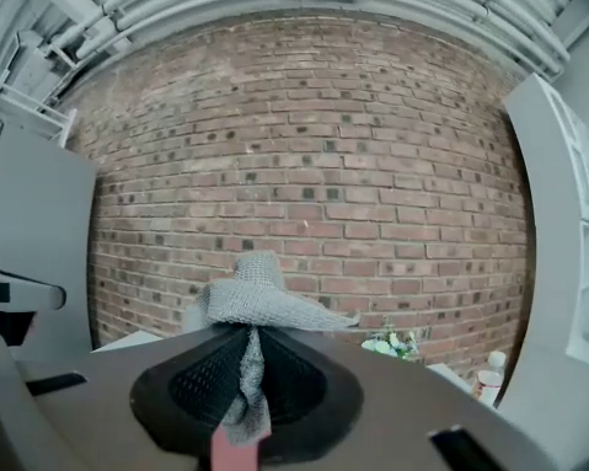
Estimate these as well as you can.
1. Which of the two, the point at [215, 381] or the point at [199, 172], is further from the camera?
A. the point at [215, 381]
B. the point at [199, 172]
B. the point at [199, 172]
2. Between the point at [143, 156] and the point at [229, 284], which is at greater depth?
A. the point at [229, 284]
B. the point at [143, 156]
B. the point at [143, 156]
3. distance from camera to the point at [223, 292]?
A. 7.3 inches
B. 3.9 inches
B. 3.9 inches
4. how far away is the point at [305, 336] from the camera in this shot
A. 3.8 inches
B. 7.1 inches
C. 13.4 inches
D. 25.2 inches
A. 3.8 inches
5. distance from camera to the point at [129, 303]?
A. 22.6 inches
B. 10.5 inches
C. 48.8 inches
A. 22.6 inches
